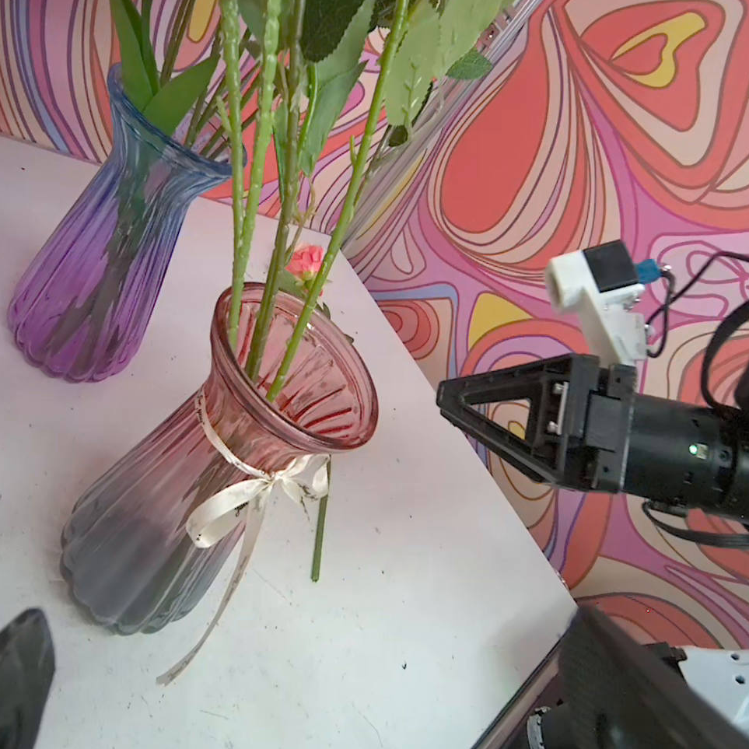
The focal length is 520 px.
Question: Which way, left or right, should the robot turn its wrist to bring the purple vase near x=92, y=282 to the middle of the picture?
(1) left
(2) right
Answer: 1

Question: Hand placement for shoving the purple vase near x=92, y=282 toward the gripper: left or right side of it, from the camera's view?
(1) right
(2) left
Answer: 2

